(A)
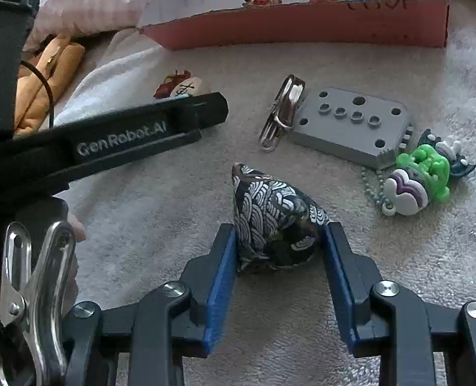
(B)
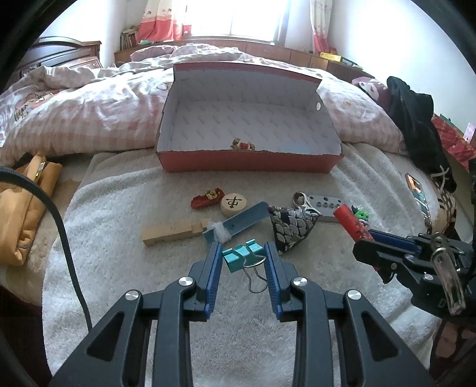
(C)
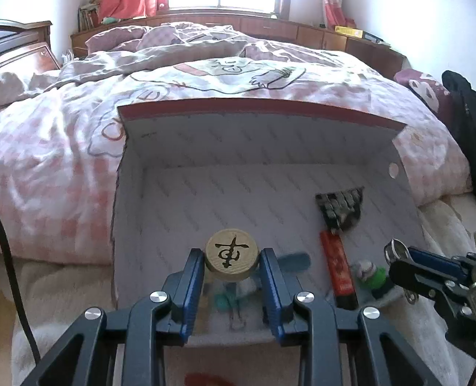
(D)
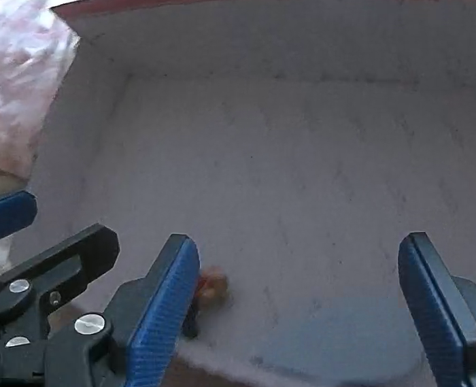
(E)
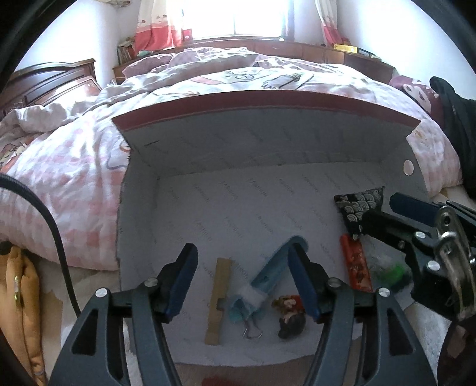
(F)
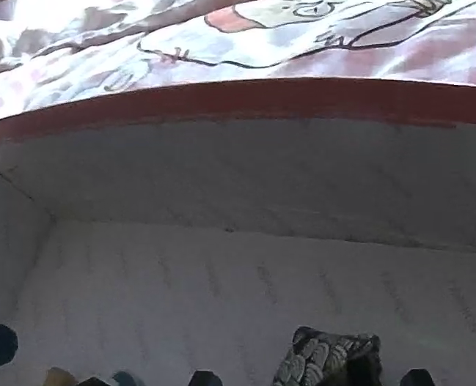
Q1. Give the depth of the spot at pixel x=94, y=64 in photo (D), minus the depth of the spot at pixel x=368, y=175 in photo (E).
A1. 4.0 inches.

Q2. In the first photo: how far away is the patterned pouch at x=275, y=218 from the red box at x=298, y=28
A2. Approx. 6.3 inches.

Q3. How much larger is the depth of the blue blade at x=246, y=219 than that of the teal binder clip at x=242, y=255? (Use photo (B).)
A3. Approx. 3.3 inches.

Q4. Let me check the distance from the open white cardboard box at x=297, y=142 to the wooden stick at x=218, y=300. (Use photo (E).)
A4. Approx. 5.8 inches.

